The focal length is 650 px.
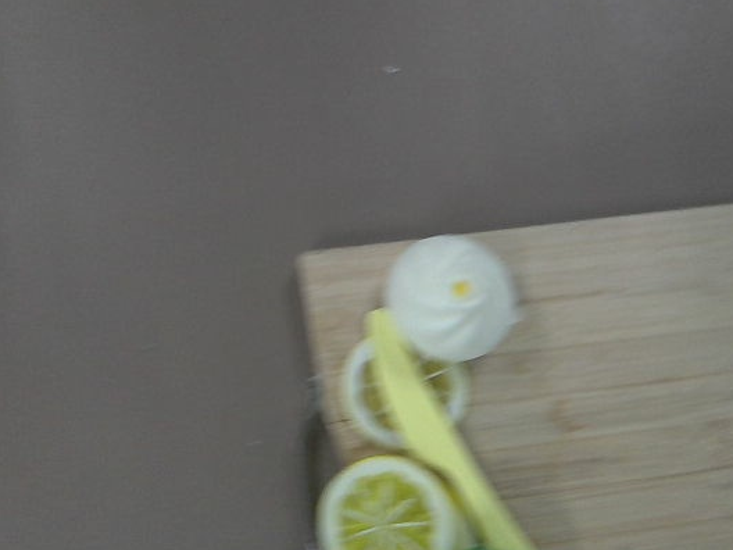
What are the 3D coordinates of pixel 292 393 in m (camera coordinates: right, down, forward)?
(-0.036, 0.058, 0.314)

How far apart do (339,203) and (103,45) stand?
15.1 centimetres

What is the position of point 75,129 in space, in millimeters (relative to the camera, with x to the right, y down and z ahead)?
(-149, -75, 334)

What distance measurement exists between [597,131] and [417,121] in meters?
0.096

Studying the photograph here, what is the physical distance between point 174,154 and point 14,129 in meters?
0.083

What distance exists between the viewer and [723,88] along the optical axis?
0.347 m

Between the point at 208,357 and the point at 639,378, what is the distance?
0.675ft

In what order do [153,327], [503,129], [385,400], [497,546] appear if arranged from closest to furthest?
[497,546] < [385,400] < [153,327] < [503,129]

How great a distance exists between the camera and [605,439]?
29.6 cm

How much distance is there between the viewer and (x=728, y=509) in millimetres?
293

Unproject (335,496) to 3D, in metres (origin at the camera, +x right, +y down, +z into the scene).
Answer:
(-0.013, 0.092, 0.269)

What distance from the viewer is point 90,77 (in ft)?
1.113

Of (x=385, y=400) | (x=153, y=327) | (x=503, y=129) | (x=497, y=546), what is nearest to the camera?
(x=497, y=546)

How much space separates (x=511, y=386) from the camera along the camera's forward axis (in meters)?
0.301

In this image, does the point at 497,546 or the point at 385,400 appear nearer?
the point at 497,546

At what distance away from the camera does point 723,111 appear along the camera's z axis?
34.4cm

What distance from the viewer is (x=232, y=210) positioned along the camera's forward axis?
0.329 metres

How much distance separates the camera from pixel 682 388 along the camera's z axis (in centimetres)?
30.2

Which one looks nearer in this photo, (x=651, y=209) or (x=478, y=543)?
(x=478, y=543)

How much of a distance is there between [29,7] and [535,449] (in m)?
0.342

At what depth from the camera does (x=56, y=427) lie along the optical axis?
0.309 m

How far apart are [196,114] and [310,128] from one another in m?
0.059

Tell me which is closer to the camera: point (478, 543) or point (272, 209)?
point (478, 543)
